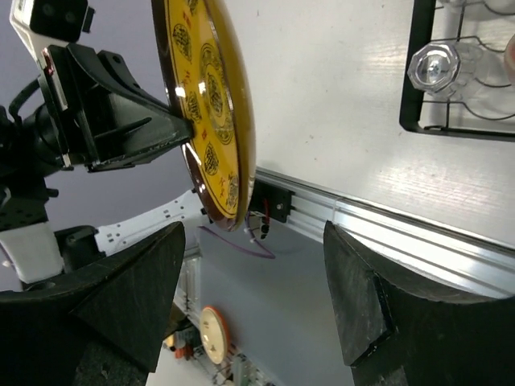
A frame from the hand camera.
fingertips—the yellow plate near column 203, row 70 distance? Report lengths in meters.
0.107 meters
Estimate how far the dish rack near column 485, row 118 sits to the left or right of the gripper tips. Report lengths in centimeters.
25.2 centimeters to the right
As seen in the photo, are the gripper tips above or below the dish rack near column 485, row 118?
below
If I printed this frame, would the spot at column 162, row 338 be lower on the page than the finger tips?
yes
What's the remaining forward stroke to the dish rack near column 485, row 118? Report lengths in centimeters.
20.8 centimeters
